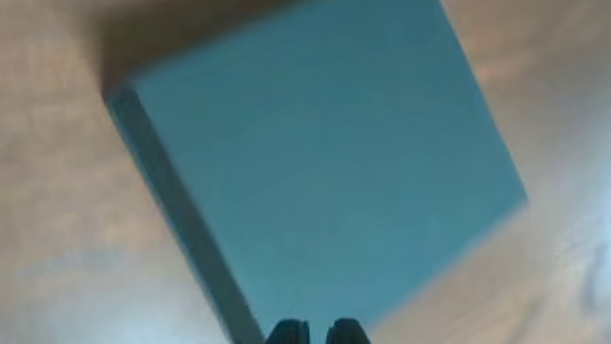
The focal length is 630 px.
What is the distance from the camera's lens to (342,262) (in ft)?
1.156

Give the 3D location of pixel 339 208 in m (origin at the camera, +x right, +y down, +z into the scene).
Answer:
(0.019, 0.020, 0.352)

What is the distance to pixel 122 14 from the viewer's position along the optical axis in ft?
1.272

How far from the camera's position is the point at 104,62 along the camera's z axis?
0.382 m

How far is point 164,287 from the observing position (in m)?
0.390

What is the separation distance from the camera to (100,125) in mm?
379

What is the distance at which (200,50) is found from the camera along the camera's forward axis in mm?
324

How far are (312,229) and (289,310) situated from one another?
4.4 centimetres

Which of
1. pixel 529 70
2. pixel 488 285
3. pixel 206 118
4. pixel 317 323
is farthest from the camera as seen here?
pixel 529 70

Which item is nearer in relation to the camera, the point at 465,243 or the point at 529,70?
the point at 465,243

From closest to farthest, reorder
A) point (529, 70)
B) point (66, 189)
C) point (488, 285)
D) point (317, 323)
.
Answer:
point (317, 323) → point (66, 189) → point (488, 285) → point (529, 70)

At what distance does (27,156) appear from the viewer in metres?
0.361

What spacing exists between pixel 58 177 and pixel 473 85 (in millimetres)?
262

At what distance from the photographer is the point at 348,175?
35.6cm

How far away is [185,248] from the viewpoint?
15.64 inches

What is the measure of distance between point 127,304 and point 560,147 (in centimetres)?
38.2

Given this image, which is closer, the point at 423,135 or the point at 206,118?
the point at 206,118

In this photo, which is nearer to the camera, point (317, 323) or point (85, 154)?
point (317, 323)

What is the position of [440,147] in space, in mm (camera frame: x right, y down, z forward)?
(84, -16, 386)

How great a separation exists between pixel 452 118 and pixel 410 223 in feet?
0.241

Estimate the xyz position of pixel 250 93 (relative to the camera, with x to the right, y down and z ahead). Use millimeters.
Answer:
(-29, -42, 332)

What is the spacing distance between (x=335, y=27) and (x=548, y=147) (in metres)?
0.273

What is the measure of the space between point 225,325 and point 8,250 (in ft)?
0.451
